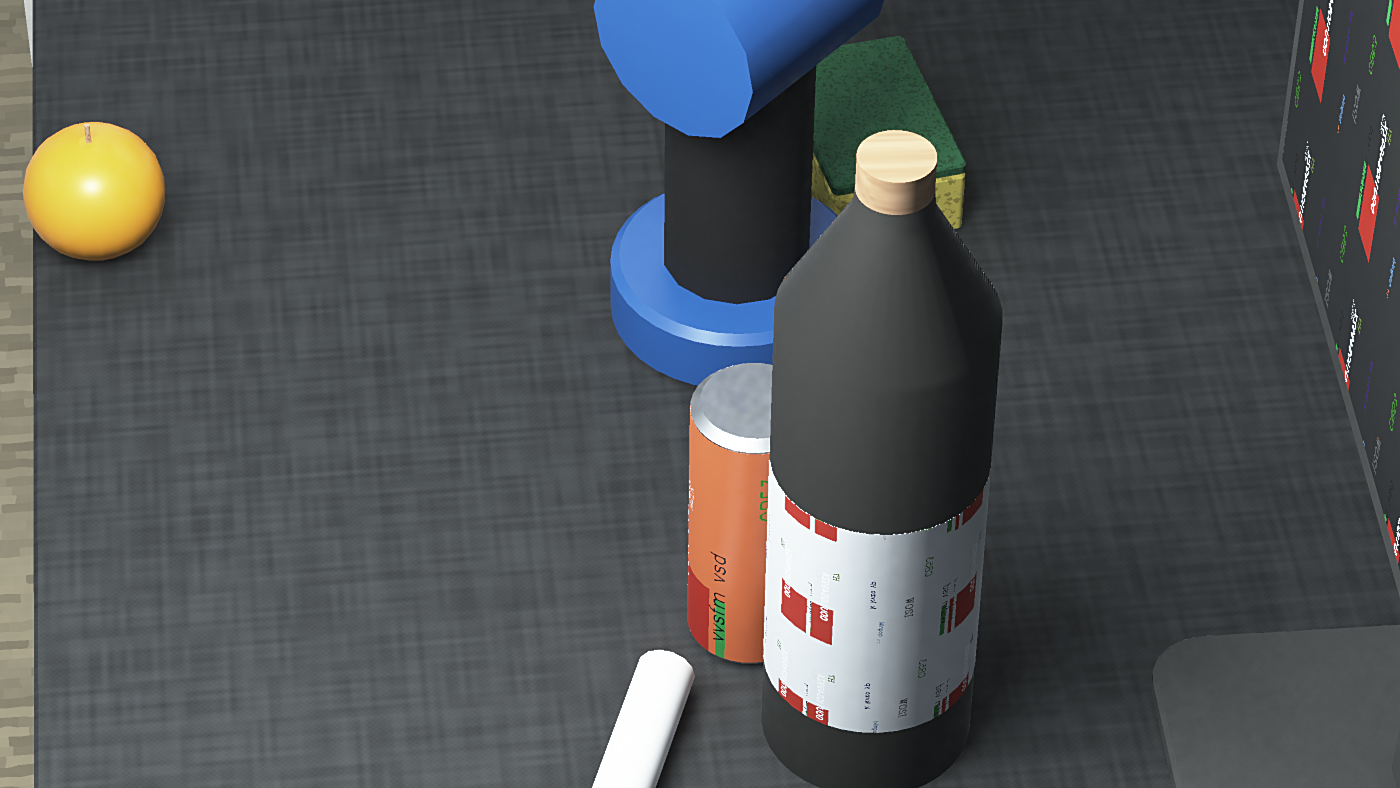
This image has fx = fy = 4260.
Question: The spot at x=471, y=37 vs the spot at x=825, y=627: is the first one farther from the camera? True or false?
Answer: True

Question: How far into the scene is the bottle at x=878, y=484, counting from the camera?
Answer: 1.64 meters

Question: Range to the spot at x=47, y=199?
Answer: 1.96 meters

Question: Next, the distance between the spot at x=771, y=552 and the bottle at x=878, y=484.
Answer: 0.09 meters

